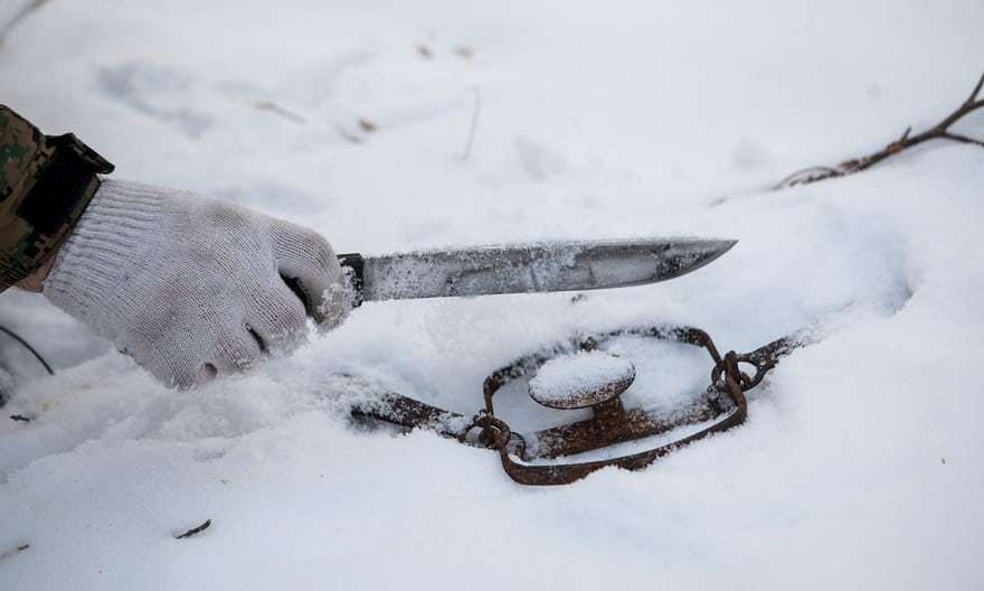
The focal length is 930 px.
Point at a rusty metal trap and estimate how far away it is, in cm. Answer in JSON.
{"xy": [594, 406], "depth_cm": 51.9}
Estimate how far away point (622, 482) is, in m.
0.453
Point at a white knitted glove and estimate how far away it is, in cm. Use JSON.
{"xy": [194, 281], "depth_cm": 47.2}
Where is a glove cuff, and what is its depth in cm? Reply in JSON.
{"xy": [104, 253], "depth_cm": 47.9}
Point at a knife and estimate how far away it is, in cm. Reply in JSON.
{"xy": [527, 268], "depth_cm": 51.2}
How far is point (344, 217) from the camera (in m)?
0.700
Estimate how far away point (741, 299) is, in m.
0.571
